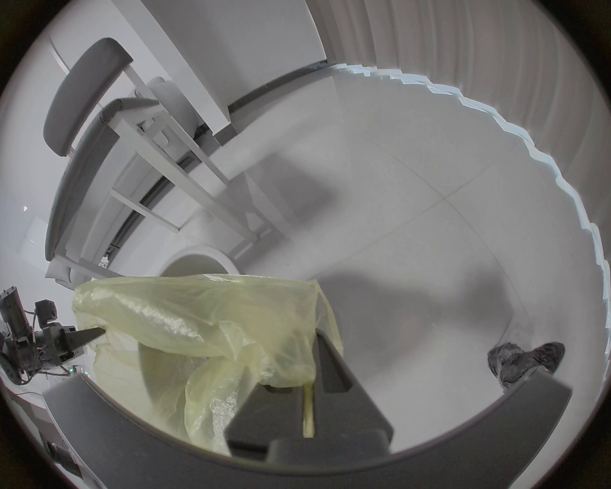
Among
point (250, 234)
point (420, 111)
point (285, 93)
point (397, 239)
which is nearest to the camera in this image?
point (397, 239)

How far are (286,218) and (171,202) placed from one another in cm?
90.2

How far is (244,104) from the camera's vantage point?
123.1cm

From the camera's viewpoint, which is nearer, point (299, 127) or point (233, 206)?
point (233, 206)

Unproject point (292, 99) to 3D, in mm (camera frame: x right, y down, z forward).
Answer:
(-90, -996, 904)

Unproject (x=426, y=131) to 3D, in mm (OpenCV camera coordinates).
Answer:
(437, -409, 433)

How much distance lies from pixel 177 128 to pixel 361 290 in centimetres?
72.6

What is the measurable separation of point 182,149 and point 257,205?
0.777 m

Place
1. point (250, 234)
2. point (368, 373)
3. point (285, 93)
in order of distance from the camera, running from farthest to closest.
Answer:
point (285, 93), point (250, 234), point (368, 373)

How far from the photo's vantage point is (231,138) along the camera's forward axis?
897mm

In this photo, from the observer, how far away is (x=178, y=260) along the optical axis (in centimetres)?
18.2

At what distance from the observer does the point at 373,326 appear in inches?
11.14

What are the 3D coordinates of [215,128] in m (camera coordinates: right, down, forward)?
(-0.555, -0.722, 0.812)

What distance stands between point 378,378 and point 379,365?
2.5 centimetres

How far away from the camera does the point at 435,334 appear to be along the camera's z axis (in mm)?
235

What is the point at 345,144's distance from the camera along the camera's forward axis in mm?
519

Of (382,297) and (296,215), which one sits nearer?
(382,297)

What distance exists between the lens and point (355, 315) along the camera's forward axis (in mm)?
303

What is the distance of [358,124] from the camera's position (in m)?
0.552

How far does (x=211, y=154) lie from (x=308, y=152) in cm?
77.6

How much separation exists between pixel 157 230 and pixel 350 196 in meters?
1.064

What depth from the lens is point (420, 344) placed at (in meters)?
0.238

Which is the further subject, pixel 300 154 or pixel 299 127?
pixel 299 127
